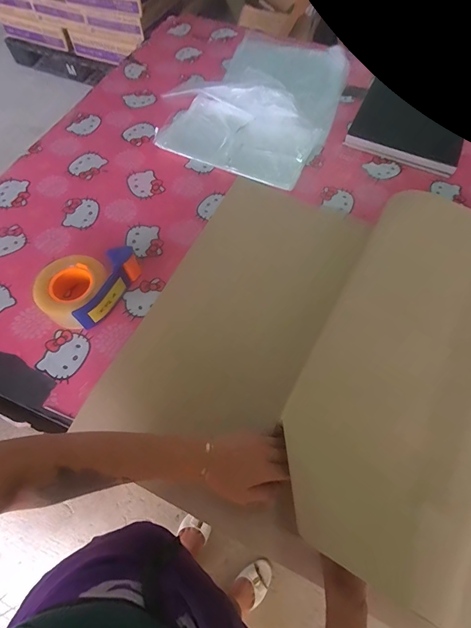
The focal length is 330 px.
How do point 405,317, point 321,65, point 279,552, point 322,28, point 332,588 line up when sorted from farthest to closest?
point 322,28
point 321,65
point 405,317
point 279,552
point 332,588

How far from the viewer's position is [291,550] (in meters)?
0.416

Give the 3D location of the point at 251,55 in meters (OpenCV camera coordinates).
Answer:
(0.049, -0.775, 0.998)

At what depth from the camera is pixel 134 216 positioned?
0.706 meters

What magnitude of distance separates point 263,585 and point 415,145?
1393 millimetres

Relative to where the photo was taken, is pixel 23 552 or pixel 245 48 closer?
pixel 245 48

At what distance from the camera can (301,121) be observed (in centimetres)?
83.4

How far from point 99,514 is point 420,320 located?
128.6 cm

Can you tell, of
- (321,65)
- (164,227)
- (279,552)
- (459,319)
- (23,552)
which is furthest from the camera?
(23,552)

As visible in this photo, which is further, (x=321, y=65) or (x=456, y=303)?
(x=321, y=65)

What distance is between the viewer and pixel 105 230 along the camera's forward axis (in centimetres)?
68.0

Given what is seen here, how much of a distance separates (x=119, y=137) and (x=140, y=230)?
0.319 metres

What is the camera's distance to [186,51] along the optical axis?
41.01 inches

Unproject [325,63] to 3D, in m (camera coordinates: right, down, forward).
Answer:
(0.275, -0.765, 1.016)

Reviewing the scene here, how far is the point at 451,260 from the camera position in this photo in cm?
61.6

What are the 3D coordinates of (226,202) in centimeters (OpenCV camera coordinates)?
(-1.9, -23.6, 70.6)

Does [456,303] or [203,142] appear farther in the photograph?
[203,142]

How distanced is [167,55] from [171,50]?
3.2 centimetres

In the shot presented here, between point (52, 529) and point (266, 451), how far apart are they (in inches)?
47.10

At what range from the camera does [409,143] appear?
2.653 feet

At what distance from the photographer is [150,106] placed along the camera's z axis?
894mm

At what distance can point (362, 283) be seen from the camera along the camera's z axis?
659 mm

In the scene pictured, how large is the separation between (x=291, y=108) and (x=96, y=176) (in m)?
0.491
